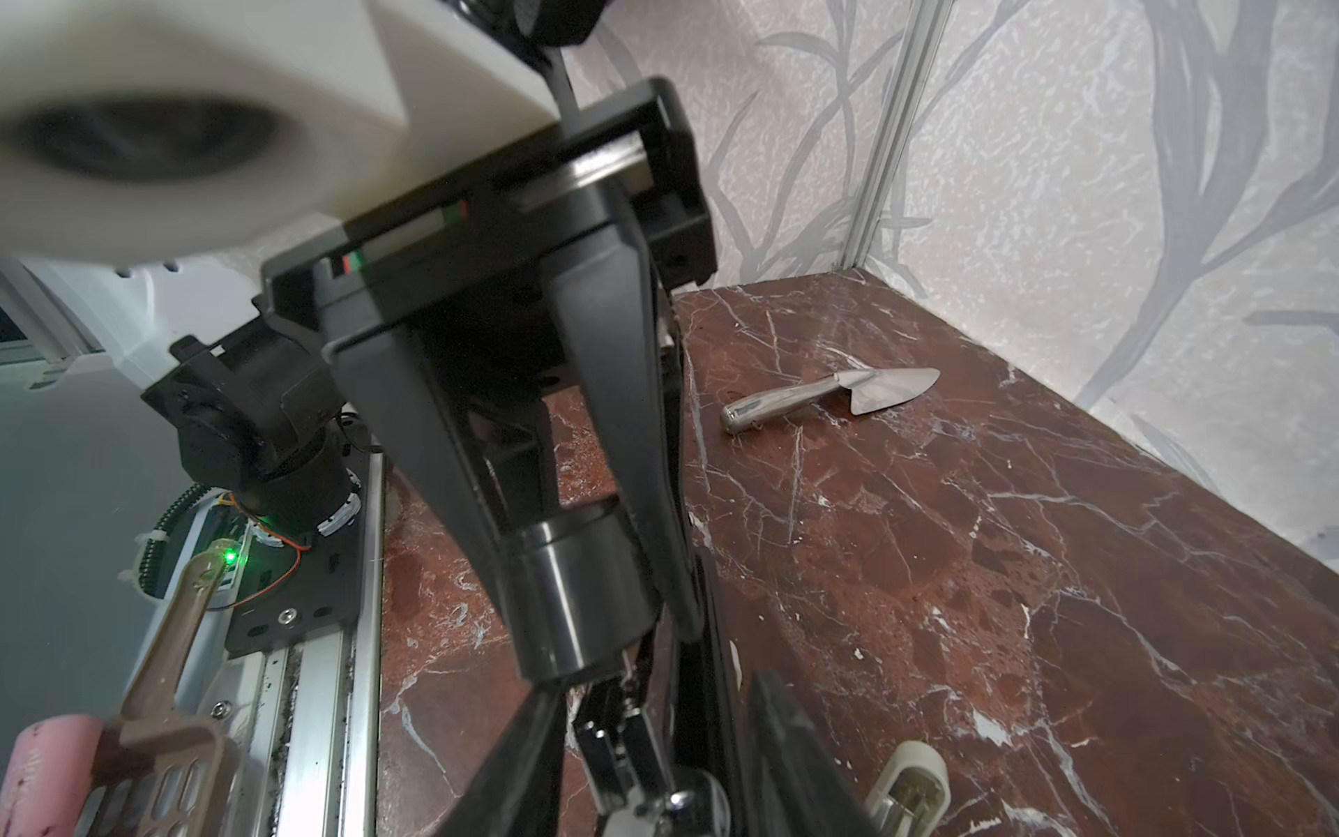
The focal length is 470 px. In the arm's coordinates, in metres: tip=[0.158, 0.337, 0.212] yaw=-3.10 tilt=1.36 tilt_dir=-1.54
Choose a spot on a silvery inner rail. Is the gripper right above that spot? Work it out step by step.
Silvery inner rail: pixel (622, 745)
Where the gripper would land: (646, 691)
Offset right in the picture ≈ -0.005 m
Offset up in the picture ≈ -0.009 m
Picture right, in the arm's axes = (cos(yaw), sin(yaw)) = (cos(-3.10), sin(-3.10)) = (-0.999, -0.042)
Picture up, in the arm's axes = (-sin(yaw), cos(yaw)) = (0.042, -0.999)
Move = offset right * picture right + offset up * picture up = -0.005 * (-0.999, -0.042) + (-0.009) * (0.042, -0.999) = (0.005, 0.009) m
Goal = tip + move = (0.158, 0.337) + (0.005, 0.009) = (0.163, 0.346) m
Length of the move = sqrt(0.005^2 + 0.009^2) = 0.010 m
Lined up (within 0.02 m)? 0.010 < 0.02, so yes
